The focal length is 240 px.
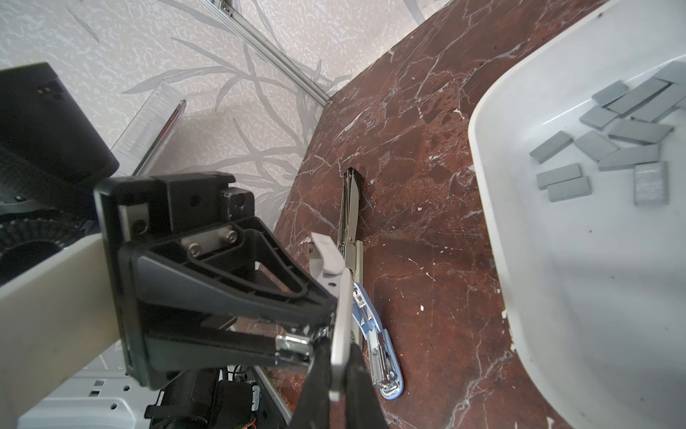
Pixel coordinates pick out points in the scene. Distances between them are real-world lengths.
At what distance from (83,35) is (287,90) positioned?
480 mm

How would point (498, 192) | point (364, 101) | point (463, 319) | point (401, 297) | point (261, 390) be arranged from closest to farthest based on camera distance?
1. point (498, 192)
2. point (463, 319)
3. point (401, 297)
4. point (261, 390)
5. point (364, 101)

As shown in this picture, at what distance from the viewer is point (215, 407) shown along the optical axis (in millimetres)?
344

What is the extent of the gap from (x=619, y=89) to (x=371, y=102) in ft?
1.36

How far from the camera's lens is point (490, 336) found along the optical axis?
19.5cm

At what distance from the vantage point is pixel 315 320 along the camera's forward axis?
93 millimetres

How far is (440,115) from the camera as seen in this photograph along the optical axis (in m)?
0.35

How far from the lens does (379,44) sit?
62.2cm

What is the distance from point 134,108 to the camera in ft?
1.92

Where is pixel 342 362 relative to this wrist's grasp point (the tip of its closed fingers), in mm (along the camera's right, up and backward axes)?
(4, 6, 16)

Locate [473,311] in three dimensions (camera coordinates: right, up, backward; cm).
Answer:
(12.2, -7.8, -21.1)

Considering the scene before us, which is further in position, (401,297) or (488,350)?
(401,297)

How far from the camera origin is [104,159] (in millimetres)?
145

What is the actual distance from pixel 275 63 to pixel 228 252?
0.82 meters

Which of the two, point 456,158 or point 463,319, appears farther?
point 456,158

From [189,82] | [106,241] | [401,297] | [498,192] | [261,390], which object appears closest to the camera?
[106,241]

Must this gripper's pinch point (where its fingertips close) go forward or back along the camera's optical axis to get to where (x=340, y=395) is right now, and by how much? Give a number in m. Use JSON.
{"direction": "back", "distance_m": 0.019}

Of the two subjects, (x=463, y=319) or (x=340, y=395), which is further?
(x=463, y=319)

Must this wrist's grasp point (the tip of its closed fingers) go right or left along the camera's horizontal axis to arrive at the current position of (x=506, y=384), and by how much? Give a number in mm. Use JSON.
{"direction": "right", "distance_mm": 126}

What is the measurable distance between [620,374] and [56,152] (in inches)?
12.94

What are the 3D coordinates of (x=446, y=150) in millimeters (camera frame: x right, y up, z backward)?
(145, 80, -313)

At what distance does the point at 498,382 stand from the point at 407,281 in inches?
4.49

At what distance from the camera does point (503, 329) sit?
0.621 ft

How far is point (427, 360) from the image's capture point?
0.735 ft

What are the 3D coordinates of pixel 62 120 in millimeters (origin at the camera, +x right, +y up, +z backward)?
(-143, 47, -127)

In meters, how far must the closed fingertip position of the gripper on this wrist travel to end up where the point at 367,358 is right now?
0.21

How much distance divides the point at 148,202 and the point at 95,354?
68 millimetres
